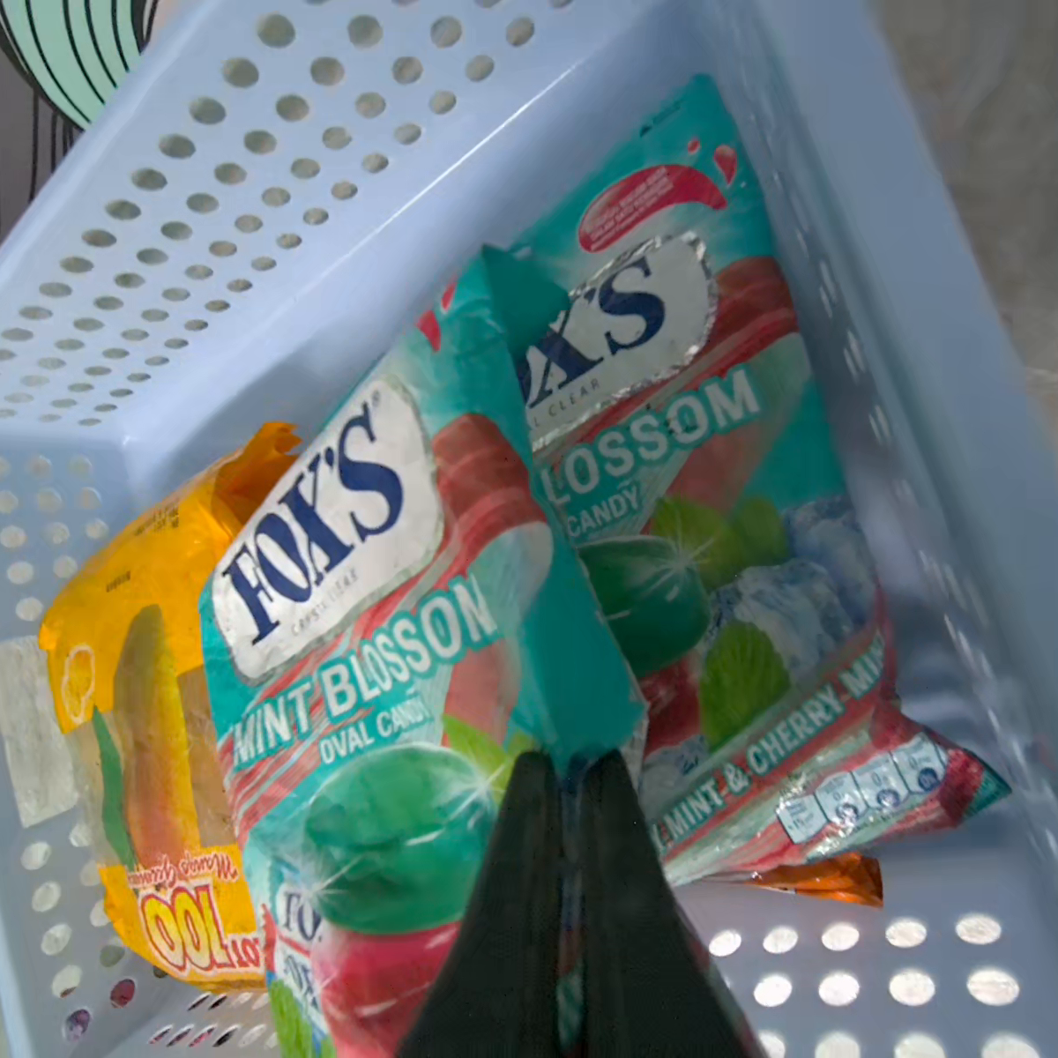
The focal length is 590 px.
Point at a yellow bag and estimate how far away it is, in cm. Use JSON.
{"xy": [120, 629], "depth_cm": 21.4}
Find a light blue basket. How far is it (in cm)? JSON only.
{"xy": [314, 148], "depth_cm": 19.0}
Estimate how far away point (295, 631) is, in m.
0.13
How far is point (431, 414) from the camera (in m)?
0.12
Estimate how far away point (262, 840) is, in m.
0.13
